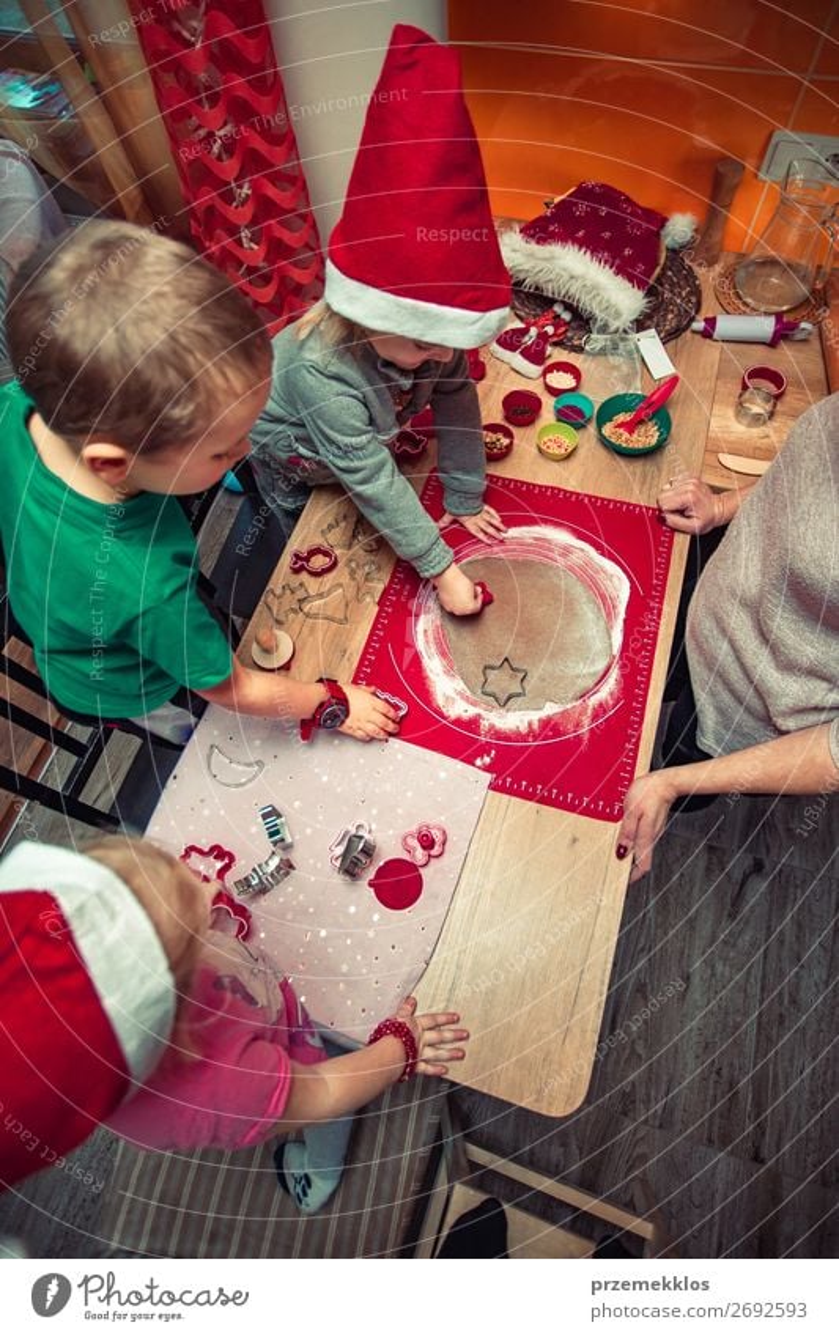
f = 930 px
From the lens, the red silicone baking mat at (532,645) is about one hundred thirty-two centimetres away.
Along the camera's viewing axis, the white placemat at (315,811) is one hundred twenty-three centimetres out.
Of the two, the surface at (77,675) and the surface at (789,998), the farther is the surface at (789,998).
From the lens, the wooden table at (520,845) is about one hundred nineteen centimetres away.
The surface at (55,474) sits one hundred twelve centimetres from the camera.
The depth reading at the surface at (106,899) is eighty-five centimetres.
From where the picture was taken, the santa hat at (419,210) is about one hundred eleven centimetres away.
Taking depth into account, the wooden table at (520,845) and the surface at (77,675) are sixty-five centimetres apart.
